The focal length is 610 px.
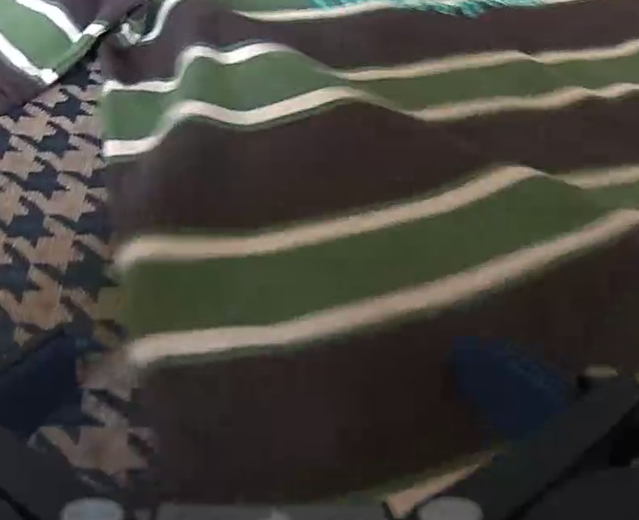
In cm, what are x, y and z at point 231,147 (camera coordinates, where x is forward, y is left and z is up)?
(20.4, 3.0, 3.8)

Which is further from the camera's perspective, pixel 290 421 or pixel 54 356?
pixel 290 421

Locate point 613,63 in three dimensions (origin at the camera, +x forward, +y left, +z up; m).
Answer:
(0.283, -0.159, 0.099)

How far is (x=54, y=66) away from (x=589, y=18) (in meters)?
0.29

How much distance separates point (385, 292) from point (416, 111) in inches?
3.65

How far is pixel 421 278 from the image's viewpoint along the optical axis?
0.591 feet

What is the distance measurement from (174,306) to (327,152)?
78 millimetres

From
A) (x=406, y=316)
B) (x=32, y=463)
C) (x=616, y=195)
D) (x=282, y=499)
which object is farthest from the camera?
(x=616, y=195)

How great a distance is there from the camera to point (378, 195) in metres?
0.20

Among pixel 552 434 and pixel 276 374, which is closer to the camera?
pixel 552 434

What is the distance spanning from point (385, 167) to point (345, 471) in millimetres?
106

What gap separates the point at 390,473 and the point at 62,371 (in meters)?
0.08

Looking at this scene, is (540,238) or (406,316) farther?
(540,238)

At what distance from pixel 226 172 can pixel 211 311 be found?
53mm

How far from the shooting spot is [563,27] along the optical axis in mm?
299

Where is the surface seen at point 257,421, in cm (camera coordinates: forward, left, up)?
(15.1, 1.5, -4.1)

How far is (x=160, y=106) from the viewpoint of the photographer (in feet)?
0.72

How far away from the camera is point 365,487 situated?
0.468ft

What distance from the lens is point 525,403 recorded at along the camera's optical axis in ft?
0.35

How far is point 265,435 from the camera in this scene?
0.15 meters

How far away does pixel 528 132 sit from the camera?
0.778ft

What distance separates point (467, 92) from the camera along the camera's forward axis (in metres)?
0.25

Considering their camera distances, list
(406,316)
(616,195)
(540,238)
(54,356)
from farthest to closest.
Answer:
(616,195), (540,238), (406,316), (54,356)
